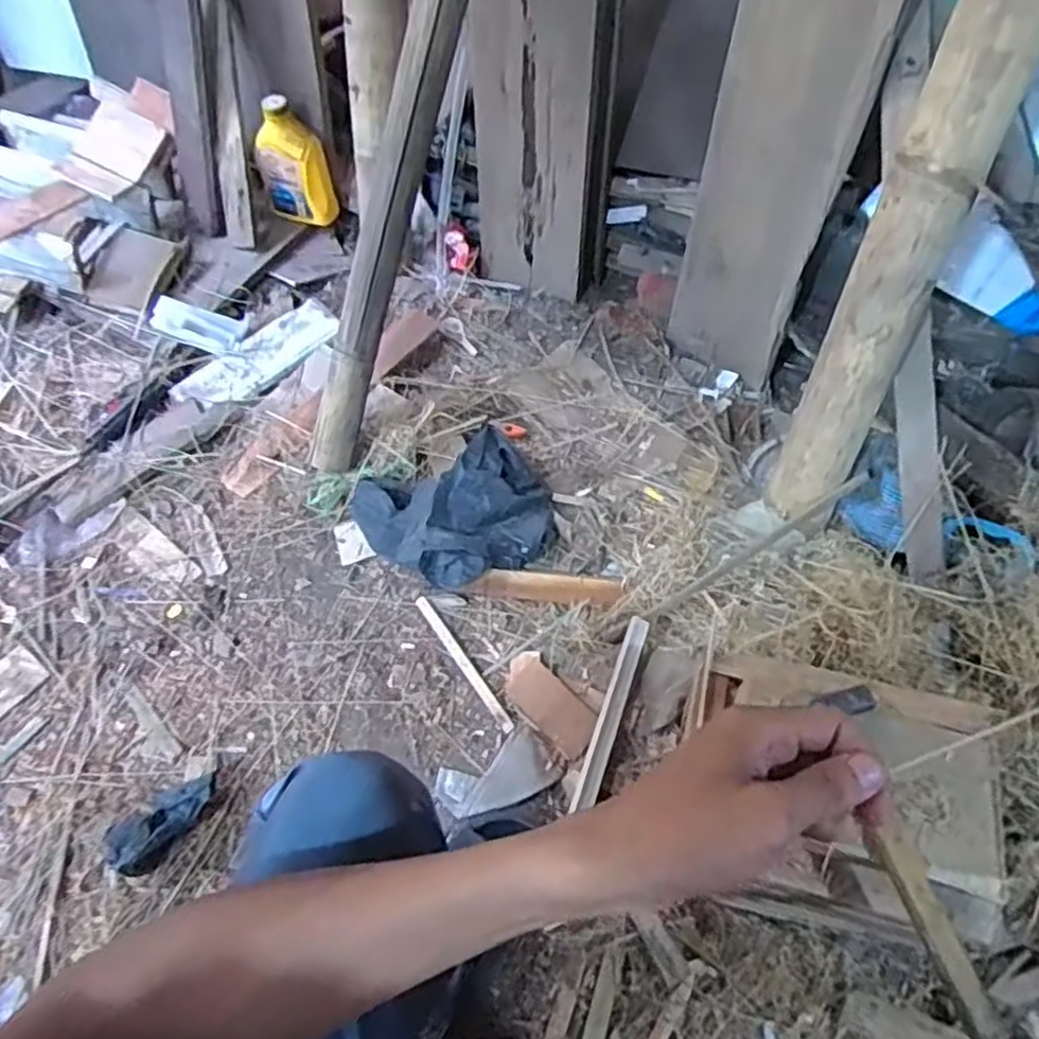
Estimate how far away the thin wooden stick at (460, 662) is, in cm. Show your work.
Endpoints: (418, 598), (510, 731)
Real span ≈ 19.4 cm
Apparent span = √((510 - 418)² + (731 - 598)²) = 162 px
Focal length ≈ 760 px
Depth = focal length · real span / apparent span = 760 · 19.4 / 162 = 91.0 cm
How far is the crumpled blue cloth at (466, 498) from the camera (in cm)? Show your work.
Endpoints: (376, 553), (543, 479)
Real span ≈ 23.8 cm
Apparent span = √((543 - 376)² + (553 - 479)²) = 183 px
Depth = focal length · real span / apparent span = 760 · 23.8 / 183 = 98.8 cm
